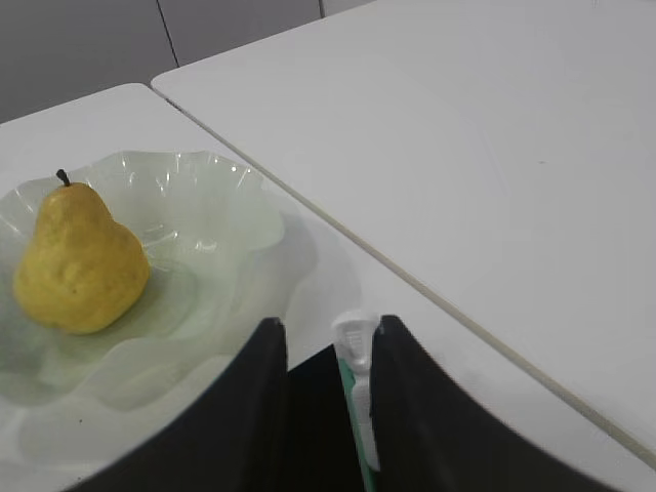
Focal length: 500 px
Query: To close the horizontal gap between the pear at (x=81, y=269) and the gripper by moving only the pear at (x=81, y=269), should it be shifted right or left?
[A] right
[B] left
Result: [A]
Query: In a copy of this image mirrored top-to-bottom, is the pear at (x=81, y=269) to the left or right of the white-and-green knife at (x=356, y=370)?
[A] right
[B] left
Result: [B]
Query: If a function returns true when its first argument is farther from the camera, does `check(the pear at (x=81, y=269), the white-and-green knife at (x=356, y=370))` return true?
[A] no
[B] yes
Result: [B]
